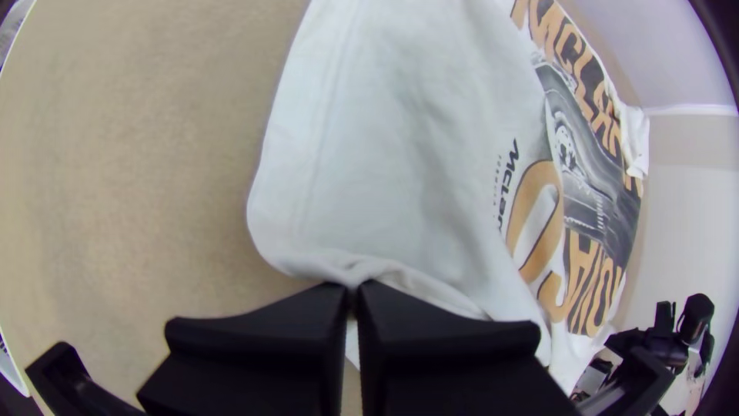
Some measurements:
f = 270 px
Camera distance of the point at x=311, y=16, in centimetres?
12.0
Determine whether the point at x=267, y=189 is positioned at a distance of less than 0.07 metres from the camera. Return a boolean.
False
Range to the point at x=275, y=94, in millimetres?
121
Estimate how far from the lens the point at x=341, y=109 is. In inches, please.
5.1
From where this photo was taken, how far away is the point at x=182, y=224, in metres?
0.115
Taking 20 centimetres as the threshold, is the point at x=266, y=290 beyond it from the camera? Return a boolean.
False
